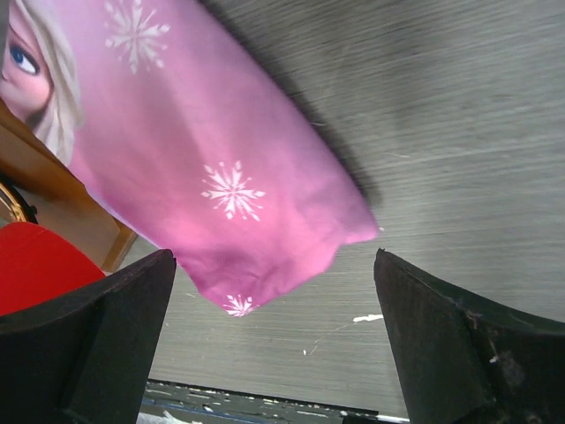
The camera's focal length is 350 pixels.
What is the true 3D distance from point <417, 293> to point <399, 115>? Approximately 11 centimeters
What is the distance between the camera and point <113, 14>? Approximately 17 centimeters
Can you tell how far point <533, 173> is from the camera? Approximately 18 centimeters
